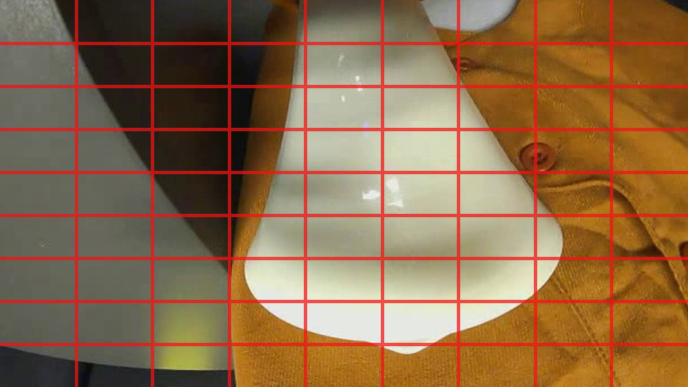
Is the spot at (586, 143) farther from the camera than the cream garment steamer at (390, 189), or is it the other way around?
spot at (586, 143)
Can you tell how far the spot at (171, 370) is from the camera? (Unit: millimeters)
623
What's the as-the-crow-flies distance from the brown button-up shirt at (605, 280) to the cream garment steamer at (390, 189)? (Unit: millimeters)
82
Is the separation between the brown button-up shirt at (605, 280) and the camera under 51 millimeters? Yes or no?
no
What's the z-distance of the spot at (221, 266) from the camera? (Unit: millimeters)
141
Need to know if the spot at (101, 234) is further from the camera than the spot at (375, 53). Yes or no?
yes
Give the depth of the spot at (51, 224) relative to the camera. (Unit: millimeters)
117
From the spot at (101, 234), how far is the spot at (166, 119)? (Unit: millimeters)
59
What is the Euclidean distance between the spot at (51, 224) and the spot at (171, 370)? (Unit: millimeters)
692
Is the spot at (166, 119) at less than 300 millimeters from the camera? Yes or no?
yes
